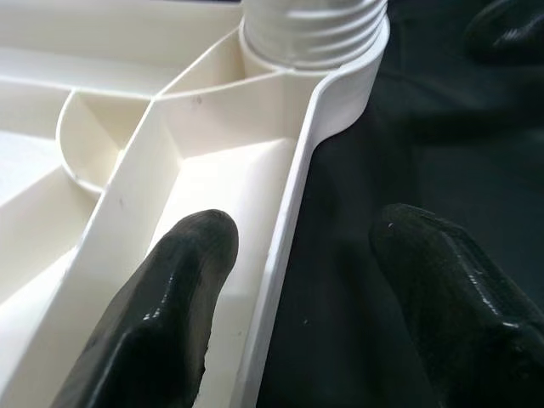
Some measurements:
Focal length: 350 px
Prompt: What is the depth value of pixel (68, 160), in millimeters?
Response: 152 mm

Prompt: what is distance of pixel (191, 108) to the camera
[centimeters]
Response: 15.6 cm

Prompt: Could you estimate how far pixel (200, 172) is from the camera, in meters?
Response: 0.179 m

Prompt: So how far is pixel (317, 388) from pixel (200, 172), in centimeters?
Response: 11.5 cm

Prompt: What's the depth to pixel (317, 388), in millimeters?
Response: 112 mm

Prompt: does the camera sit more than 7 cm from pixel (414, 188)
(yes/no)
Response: yes

